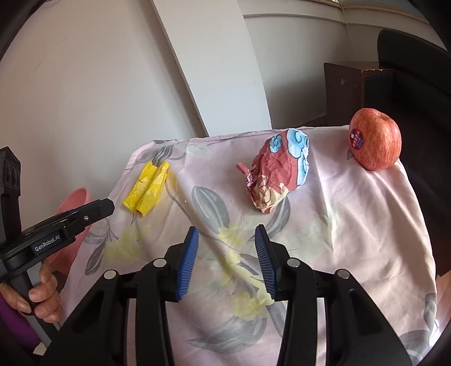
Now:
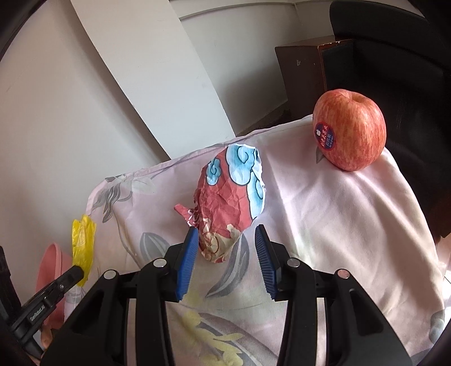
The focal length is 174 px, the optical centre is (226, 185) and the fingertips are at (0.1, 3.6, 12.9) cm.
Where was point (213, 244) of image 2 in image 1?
[266, 195]
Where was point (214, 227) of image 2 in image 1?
[270, 182]
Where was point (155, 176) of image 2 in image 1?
[211, 144]
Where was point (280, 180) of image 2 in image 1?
[318, 164]
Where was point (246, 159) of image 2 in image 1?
[300, 141]
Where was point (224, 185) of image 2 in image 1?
[283, 154]
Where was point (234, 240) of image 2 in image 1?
[282, 196]
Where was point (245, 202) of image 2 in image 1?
[295, 170]
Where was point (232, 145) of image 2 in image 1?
[291, 128]
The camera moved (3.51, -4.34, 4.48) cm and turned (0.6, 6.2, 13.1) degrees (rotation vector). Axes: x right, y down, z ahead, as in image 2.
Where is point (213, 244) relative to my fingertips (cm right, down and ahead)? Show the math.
Same point in image 1: (266, 195)
Lens distortion: small
Corrected for the turn = (266, 195) rotated by (-0.6, -6.2, -13.1) degrees = (248, 190)
Disparity in y = 190 - 244 = -54 px
Pixels from centre = 190 - 185 = 5 px
Depth = (focal length * move down - pixels from centre * move ahead) / disparity = (174 * (-4.34) - 5 * 4.48) / (-54) = (-755.16 - 22.4) / (-54) = -777.56 / (-54) = 14.4 cm
Right of the camera: about -1.1 cm
Down from the camera: about 5.1 cm
From the fingertips = (right, down, depth) - fingertips = (-1.1, 5.1, 14.4) - (0.1, 3.6, 12.9) = (-1.2, 1.5, 1.5) cm
Between the fingers? maybe
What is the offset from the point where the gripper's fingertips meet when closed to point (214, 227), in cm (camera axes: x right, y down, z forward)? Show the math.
Same point in image 1: (270, 182)
Lens distortion: small
Corrected for the turn = (270, 182) rotated by (-0.6, -6.2, -13.1) degrees = (249, 176)
Disparity in y = 176 - 227 = -51 px
Pixels from centre = 176 - 185 = -9 px
Depth = (focal length * move down - pixels from centre * move ahead) / disparity = (174 * (-4.34) - (-9) * 4.48) / (-51) = (-755.16 - (-40.32)) / (-51) = -714.84 / (-51) = 14.0 cm
Right of the camera = (x - centre x) * depth / focal length = (214 - 226) * 14.0 / 174 = -1.0 cm
Down from the camera = (y - centre y) * depth / focal length = (227 - 185) * 14.0 / 174 = 3.4 cm
From the fingertips = (right, down, depth) - fingertips = (-1.0, 3.4, 14.0) - (0.1, 3.6, 12.9) = (-1.1, -0.2, 1.1) cm
Between the fingers? maybe
